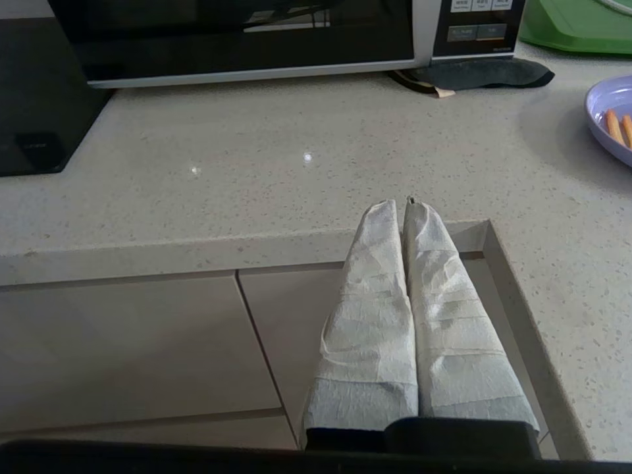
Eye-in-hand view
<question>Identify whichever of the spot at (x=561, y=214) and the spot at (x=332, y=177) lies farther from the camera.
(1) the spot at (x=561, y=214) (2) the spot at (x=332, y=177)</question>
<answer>2</answer>
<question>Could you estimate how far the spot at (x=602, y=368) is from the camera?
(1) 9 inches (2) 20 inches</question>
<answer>1</answer>
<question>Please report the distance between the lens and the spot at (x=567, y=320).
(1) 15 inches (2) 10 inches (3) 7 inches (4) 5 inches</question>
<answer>2</answer>
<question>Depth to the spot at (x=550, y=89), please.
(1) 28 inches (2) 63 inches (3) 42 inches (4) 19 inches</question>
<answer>4</answer>
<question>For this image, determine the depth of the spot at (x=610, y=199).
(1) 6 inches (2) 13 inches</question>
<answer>2</answer>
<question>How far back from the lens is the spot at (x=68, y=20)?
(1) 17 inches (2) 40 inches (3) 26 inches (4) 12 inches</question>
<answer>1</answer>
